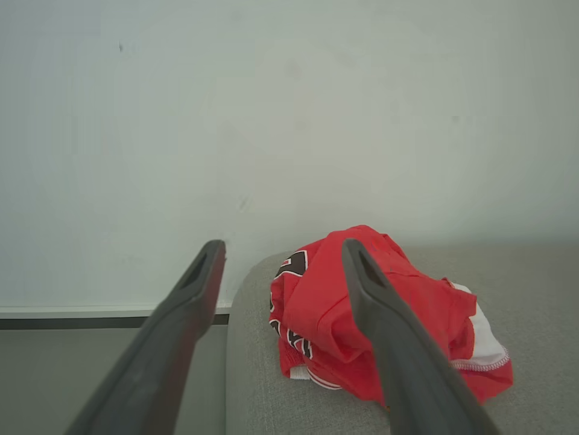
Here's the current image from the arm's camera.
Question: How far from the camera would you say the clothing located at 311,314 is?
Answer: Approx. 22.2 centimeters.

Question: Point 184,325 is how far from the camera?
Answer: Approx. 7.4 centimeters.

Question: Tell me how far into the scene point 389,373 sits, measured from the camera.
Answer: Approx. 6.6 centimeters.

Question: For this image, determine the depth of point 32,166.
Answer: Approx. 48.3 centimeters.

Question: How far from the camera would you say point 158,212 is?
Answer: Approx. 54.9 centimeters.

